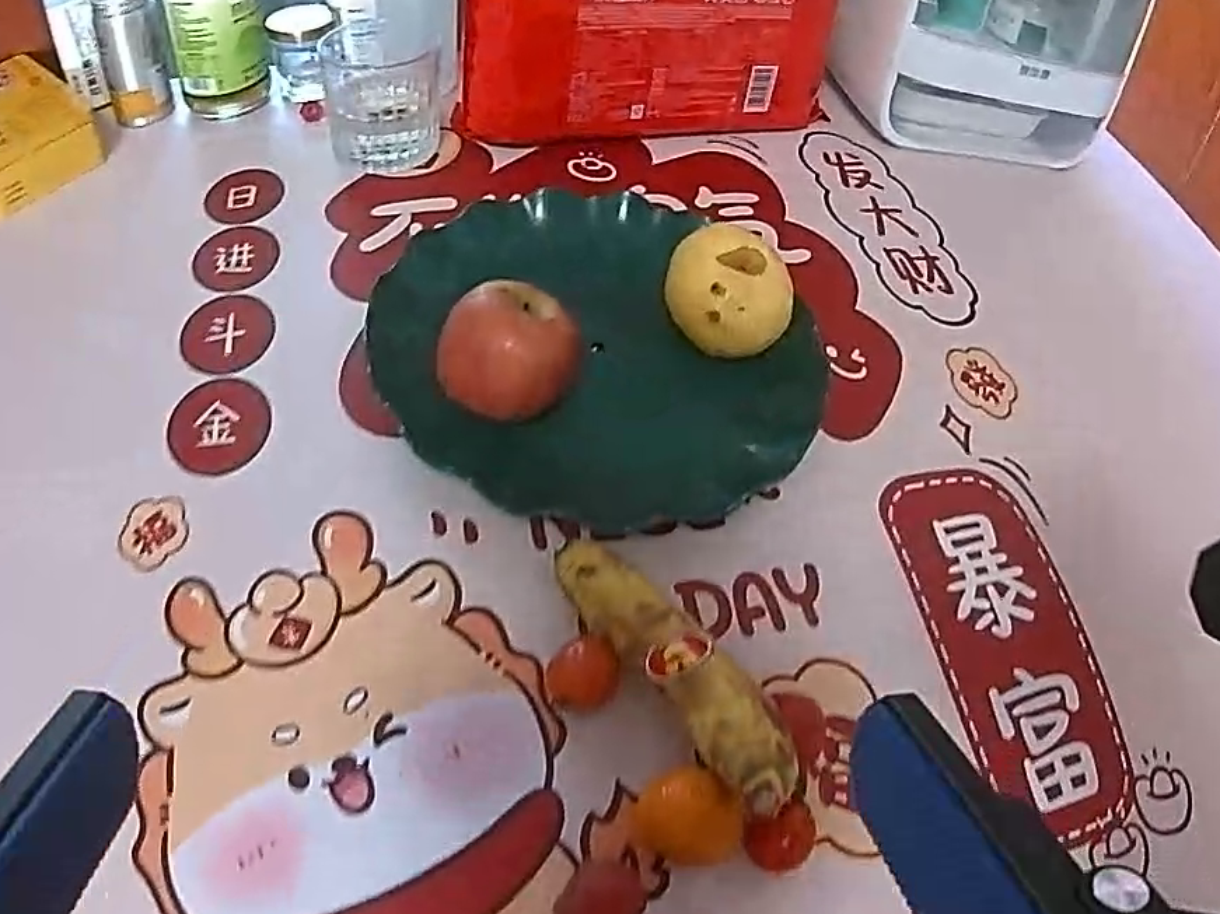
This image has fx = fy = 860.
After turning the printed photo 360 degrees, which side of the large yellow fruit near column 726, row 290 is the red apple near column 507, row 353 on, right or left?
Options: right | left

left

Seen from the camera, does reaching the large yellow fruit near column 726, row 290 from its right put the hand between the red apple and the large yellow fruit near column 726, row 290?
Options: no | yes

no

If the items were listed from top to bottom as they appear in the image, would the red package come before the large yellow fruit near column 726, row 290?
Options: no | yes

yes

